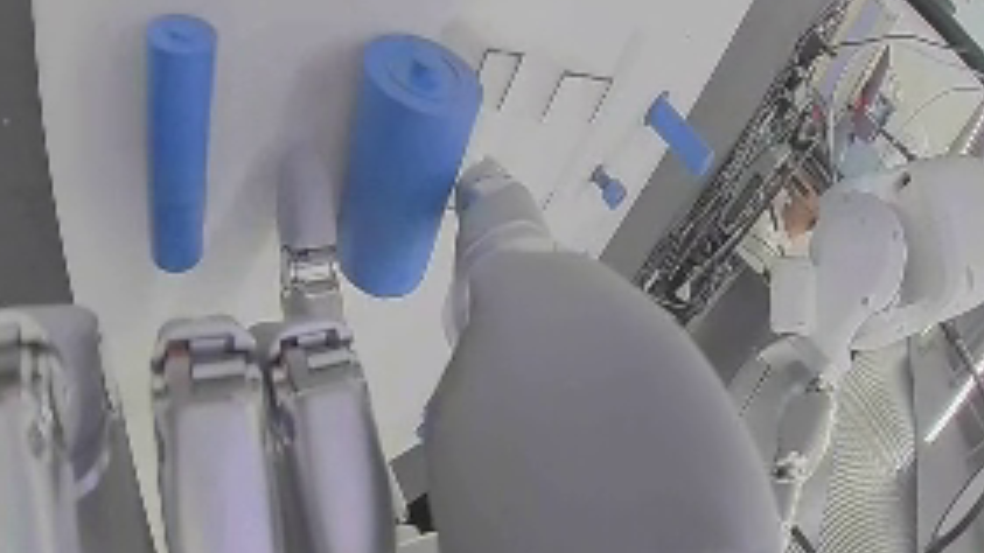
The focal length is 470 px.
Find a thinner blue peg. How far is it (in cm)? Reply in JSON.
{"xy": [176, 138], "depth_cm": 9.0}
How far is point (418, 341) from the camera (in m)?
0.272
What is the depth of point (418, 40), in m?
0.125
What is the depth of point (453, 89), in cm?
12.1
